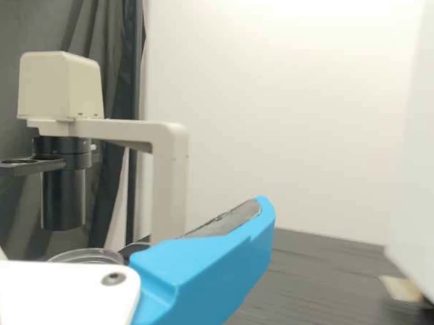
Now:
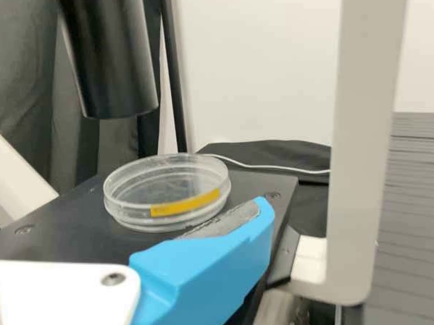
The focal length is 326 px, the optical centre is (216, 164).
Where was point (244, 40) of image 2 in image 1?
[190, 154]
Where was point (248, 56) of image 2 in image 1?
[192, 166]
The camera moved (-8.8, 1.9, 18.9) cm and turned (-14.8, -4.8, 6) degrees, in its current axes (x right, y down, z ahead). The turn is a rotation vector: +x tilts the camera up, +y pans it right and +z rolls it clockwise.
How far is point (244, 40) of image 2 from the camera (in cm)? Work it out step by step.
Same point in image 1: (190, 154)
Lens distortion: small
With the camera's turn undone = (190, 154) rotated by (14.8, 4.8, -6) degrees = (211, 69)
Shift in x = 211 - 244 = -33 px
Pixels from centre = 211 - 216 = -5 px
Depth = (focal length × move right - pixels from centre × move ahead) / shift = (326 × (-8.8) - (-5) × 18.9) / (-33) = (-2868.8 - (-94.5)) / (-33) = -2774.3 / (-33) = 84.1 cm
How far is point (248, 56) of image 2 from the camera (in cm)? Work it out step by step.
Same point in image 1: (192, 166)
Lens distortion: small
With the camera's turn undone = (192, 166) rotated by (14.8, 4.8, -6) degrees = (215, 81)
Shift in x = 215 - 248 = -33 px
Pixels from centre = 215 - 216 = -1 px
Depth = (focal length × move right - pixels from centre × move ahead) / shift = (326 × (-8.8) - (-1) × 18.9) / (-33) = (-2868.8 - (-18.9)) / (-33) = -2849.9 / (-33) = 86.4 cm
